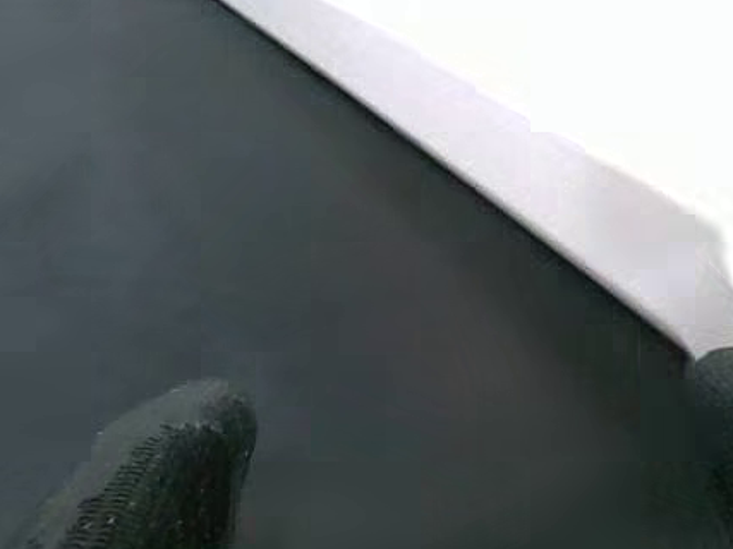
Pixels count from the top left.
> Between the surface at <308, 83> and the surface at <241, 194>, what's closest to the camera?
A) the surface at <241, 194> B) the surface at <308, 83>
A
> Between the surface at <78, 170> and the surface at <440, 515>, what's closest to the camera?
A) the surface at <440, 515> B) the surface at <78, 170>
A
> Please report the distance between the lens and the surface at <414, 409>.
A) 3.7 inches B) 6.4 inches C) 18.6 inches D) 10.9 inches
B
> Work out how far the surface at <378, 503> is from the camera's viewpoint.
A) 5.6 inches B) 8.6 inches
A
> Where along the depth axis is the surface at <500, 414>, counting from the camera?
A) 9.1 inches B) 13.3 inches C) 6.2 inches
C
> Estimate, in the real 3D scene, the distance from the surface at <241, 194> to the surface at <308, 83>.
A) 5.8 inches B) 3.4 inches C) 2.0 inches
B
